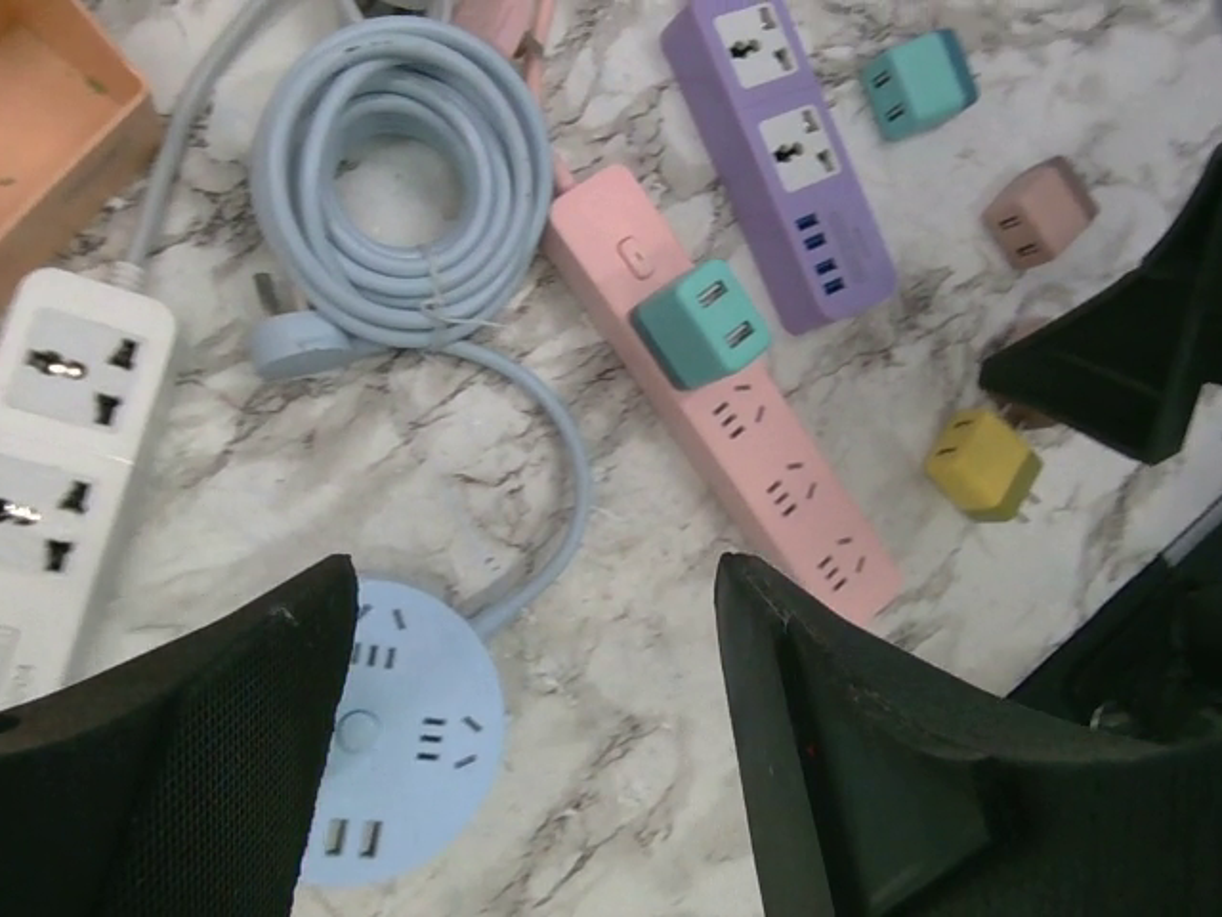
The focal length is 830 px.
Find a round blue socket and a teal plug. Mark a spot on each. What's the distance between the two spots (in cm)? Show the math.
Round blue socket: at (419, 726), depth: about 30.0 cm
Teal plug: at (701, 325), depth: about 30.0 cm
Difference in the image plane: about 17.8 cm
Depth difference = 30.0 - 30.0 = 0.0 cm
Total distance = sqrt(difference in the image plane^2 + depth difference^2) = sqrt(17.8^2 + 0.0^2) = 17.8 cm
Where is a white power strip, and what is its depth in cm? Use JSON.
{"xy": [14, 572], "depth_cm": 25.9}
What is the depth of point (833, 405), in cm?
40.6
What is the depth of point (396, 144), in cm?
33.9
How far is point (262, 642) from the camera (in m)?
0.102
